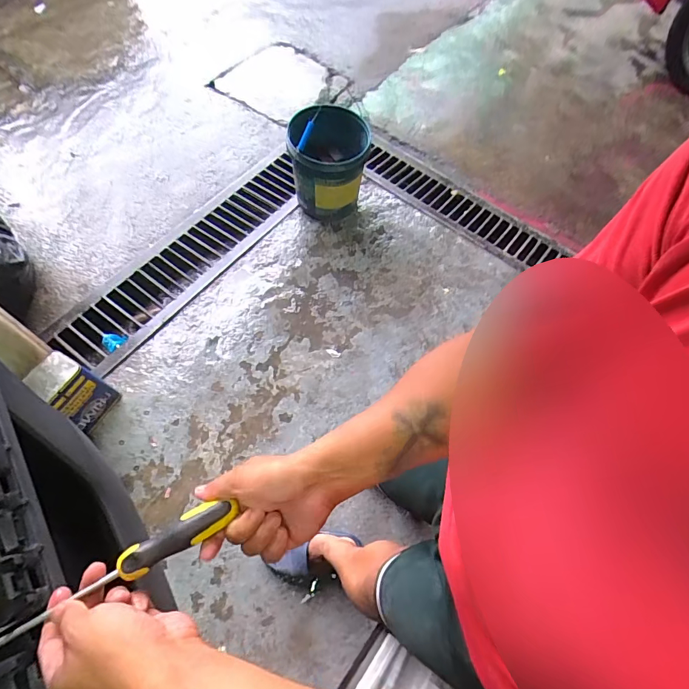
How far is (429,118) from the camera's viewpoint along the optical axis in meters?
2.23

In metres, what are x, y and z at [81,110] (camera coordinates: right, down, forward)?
(-1.466, -1.307, 2.207)

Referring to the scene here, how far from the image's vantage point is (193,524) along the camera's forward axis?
37.9cm

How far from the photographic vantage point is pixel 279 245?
1.65 metres

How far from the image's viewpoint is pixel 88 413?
47.84 inches

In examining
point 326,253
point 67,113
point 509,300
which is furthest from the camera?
point 67,113

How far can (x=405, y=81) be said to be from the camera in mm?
2365

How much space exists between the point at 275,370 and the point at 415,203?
3.362ft

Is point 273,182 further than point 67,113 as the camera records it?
No

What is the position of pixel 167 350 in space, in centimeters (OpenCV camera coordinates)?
(-62.7, 2.0, 140.0)

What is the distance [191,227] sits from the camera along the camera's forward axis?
1705 mm

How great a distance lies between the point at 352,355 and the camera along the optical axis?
143.3 cm

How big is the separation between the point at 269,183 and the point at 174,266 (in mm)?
621

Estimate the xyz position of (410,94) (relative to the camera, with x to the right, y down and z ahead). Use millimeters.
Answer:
(383, -1438, 2281)

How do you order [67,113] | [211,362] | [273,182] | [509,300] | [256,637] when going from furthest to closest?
[67,113] → [273,182] → [211,362] → [256,637] → [509,300]

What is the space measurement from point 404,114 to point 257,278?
1360 millimetres

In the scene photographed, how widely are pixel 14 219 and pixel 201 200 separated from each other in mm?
795

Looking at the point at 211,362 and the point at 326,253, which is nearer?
the point at 211,362

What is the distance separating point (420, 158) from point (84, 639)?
2.16m

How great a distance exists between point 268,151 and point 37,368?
4.801ft

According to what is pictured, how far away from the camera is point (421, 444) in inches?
15.53

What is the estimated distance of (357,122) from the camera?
156.1 cm

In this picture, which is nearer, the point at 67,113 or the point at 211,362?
the point at 211,362
